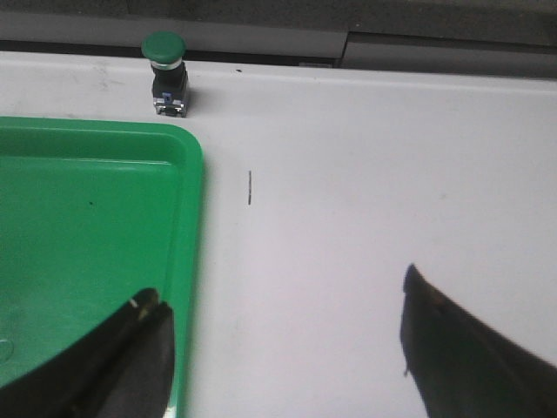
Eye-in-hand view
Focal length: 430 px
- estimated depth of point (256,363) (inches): 12.5
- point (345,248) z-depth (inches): 14.8
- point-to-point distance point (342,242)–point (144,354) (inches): 11.7
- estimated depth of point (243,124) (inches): 17.3
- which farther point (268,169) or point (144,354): point (268,169)
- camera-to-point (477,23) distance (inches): 17.3
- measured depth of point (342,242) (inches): 14.9
